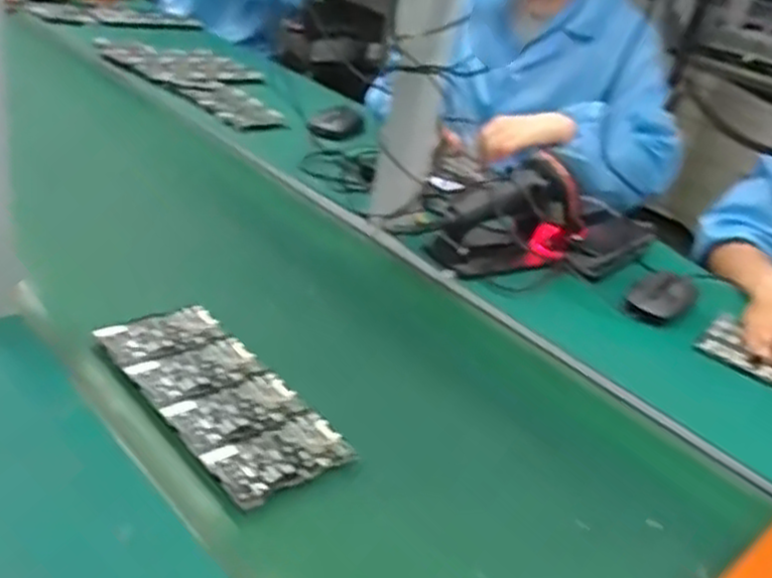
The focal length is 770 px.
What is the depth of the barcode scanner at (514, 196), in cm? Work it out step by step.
Opposite edges: (429, 255), (575, 181)
Actual size ≈ 18.2 cm
Apparent size = √((575 - 429)² + (255 - 181)²) = 164 px
Depth = focal length · actual size / apparent size = 770 · 18.2 / 164 = 85.5 cm
